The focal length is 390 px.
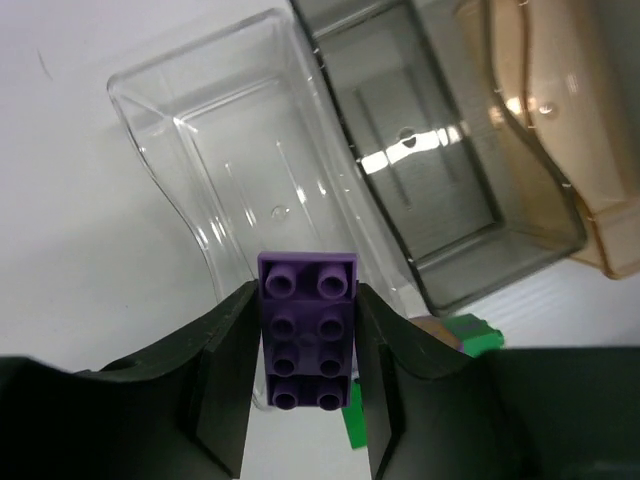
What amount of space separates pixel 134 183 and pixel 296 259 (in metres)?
0.148

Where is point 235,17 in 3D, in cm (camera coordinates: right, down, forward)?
(-4.9, -12.5, 21.7)

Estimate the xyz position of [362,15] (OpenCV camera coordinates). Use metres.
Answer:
(0.022, -0.126, 0.217)

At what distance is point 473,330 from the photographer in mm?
206

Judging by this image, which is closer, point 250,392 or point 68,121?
point 250,392

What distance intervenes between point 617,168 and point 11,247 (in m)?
0.366

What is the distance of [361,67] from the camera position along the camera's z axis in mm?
222

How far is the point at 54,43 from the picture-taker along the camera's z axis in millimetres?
216

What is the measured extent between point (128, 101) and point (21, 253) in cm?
11.1

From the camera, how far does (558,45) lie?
0.736ft

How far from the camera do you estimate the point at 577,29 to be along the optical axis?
0.733ft

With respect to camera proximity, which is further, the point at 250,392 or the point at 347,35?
the point at 347,35

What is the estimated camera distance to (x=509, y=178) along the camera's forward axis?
0.234 meters

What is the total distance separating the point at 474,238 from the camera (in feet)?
0.779

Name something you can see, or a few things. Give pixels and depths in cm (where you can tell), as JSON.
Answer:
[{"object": "purple brick", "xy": [307, 295], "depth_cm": 13.2}, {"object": "clear bin", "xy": [190, 130]}, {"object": "smoky grey bin", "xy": [440, 190], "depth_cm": 23.4}]

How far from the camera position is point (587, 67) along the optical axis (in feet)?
0.743

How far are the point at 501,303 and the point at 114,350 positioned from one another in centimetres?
24.3

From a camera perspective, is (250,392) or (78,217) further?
(78,217)
